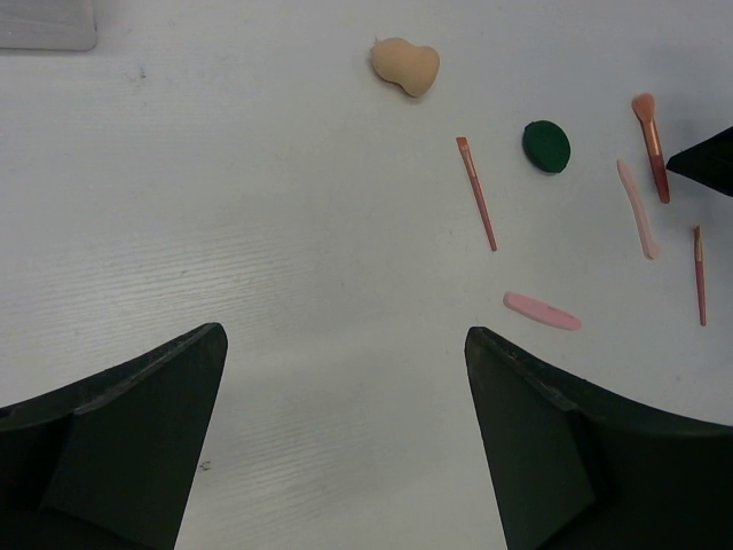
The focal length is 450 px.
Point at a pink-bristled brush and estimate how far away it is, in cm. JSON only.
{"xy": [651, 143], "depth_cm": 45.9}
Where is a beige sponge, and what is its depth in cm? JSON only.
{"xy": [404, 65], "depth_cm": 35.1}
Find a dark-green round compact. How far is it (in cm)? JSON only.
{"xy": [546, 146], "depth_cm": 41.2}
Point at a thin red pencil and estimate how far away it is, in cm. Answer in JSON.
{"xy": [477, 191], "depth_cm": 38.7}
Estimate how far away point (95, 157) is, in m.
0.298
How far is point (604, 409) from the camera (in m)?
0.077
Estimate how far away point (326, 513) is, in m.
0.314
